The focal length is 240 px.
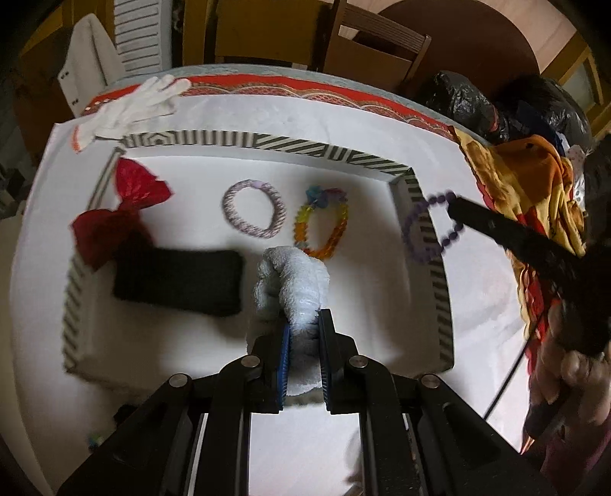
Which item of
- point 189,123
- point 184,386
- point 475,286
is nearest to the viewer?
point 184,386

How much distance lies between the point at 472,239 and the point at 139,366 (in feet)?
1.437

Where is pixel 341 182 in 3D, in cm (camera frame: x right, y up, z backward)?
(4.0, 8.2, -25.1)

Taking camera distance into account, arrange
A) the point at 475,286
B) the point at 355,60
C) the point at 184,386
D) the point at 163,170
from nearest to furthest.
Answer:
the point at 184,386 → the point at 163,170 → the point at 475,286 → the point at 355,60

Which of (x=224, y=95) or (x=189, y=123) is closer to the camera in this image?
(x=189, y=123)

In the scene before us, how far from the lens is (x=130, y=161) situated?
16.3 cm

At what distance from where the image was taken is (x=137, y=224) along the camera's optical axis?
0.161m

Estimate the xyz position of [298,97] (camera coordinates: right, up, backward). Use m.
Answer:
(-0.011, 0.245, -0.304)

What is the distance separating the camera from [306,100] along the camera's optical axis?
305 mm

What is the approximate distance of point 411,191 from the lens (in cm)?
24.7

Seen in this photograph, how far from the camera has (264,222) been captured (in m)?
0.208

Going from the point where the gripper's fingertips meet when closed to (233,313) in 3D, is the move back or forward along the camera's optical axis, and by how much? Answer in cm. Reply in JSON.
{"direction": "forward", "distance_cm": 2.4}

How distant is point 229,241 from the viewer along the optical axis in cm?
19.4

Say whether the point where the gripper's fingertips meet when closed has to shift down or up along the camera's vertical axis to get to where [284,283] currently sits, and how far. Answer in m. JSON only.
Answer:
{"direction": "up", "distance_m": 0.021}

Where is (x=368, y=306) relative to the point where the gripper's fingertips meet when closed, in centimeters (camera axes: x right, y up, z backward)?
(5.8, -1.2, -7.8)

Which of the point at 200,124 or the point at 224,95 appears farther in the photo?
the point at 224,95

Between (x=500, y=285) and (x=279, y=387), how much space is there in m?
0.398

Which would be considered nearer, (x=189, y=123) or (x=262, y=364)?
(x=262, y=364)

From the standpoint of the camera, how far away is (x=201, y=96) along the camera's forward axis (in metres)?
0.256

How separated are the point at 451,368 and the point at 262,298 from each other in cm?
18.2

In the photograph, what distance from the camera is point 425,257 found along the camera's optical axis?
225mm

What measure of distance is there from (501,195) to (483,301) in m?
0.268

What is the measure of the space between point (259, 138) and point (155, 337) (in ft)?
0.658

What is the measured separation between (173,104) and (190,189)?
15.4cm

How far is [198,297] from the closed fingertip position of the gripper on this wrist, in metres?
0.074

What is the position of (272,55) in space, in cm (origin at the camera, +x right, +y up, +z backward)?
(-11.6, 68.5, -57.8)

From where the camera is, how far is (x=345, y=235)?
0.227 meters
